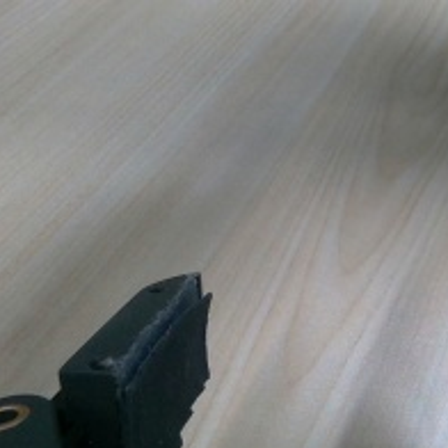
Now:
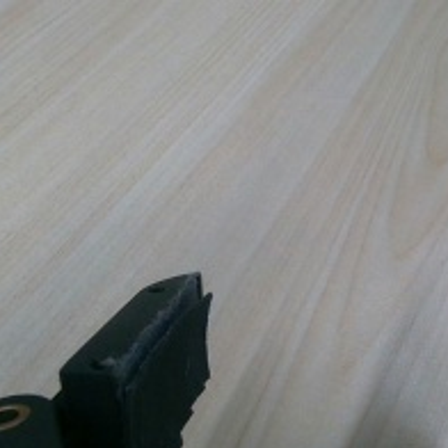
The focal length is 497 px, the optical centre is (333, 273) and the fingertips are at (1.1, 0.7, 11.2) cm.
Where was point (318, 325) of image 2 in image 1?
[264, 342]
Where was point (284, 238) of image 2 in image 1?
[232, 256]
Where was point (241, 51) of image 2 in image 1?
[194, 69]
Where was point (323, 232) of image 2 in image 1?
[272, 248]
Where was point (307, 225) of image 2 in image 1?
[256, 242]
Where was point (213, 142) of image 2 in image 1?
[164, 161]
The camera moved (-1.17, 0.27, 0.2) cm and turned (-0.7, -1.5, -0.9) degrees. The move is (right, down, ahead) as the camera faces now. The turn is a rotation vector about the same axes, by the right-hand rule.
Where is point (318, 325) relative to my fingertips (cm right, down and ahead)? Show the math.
In image 1: (264, 342)
Lens distortion: small
With the camera's turn undone = (264, 342) rotated by (0.7, 1.5, 0.9) degrees = (276, 335)
Parallax in x = 276 - 318 = -42 px
Pixels from centre = 276 - 333 = -57 px
Depth = (focal length · move right - pixels from centre · move ahead) / parallax = (497 · (-1.17) - (-57) · 0.2) / (-42) = (-581.49 - (-11.4)) / (-42) = -570.09 / (-42) = 13.6 cm
Right of the camera = (x - centre x) · depth / focal length = (318 - 333) · 13.6 / 497 = -0.4 cm
Down from the camera = (y - centre y) · depth / focal length = (325 - 273) · 13.6 / 497 = 1.4 cm
From the fingertips = (right, down, depth) - fingertips = (-0.4, 1.4, 13.6) - (1.1, 0.7, 11.2) = (-1.5, 0.7, 2.4) cm
Would closing now pinch that exact spot? no
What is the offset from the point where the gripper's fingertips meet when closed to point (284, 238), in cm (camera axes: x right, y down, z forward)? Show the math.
In image 1: (232, 256)
Lens distortion: small
With the camera's turn undone = (232, 256) rotated by (0.7, 1.5, 0.9) degrees = (246, 249)
Parallax in x = 246 - 284 = -38 px
Pixels from centre = 246 - 333 = -87 px
Depth = (focal length · move right - pixels from centre · move ahead) / parallax = (497 · (-1.17) - (-87) · 0.2) / (-38) = (-581.49 - (-17.4)) / (-38) = -564.09 / (-38) = 14.8 cm
Right of the camera = (x - centre x) · depth / focal length = (284 - 333) · 14.8 / 497 = -1.5 cm
Down from the camera = (y - centre y) · depth / focal length = (238 - 273) · 14.8 / 497 = -1.0 cm
From the fingertips = (right, down, depth) - fingertips = (-1.5, -1.0, 14.8) - (1.1, 0.7, 11.2) = (-2.6, -1.7, 3.6) cm
Would closing now pinch that exact spot? no
